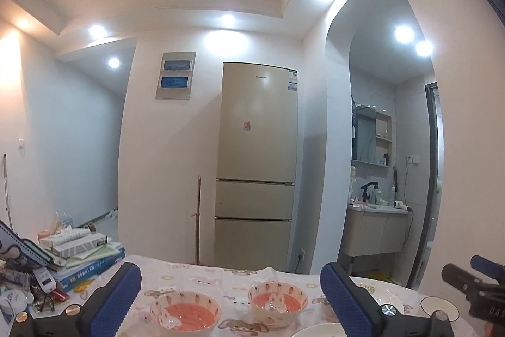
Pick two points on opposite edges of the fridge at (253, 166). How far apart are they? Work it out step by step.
Physical size ≈ 51.4 cm
Endpoints: (217, 164), (295, 169)
Size in the image = √((295 - 217)² + (169 - 164)²) = 78 px
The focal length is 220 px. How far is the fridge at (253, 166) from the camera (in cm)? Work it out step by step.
Distance from the camera = focal length × physical size / size in the image = 220 × 51.4 / 78 = 145.0 cm
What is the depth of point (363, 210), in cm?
149.9
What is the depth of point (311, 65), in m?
1.589
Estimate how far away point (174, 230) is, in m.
1.883
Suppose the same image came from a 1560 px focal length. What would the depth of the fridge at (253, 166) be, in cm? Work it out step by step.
Distance from the camera = focal length × physical size / size in the image = 1560 × 51.4 / 78 = 1028.0 cm
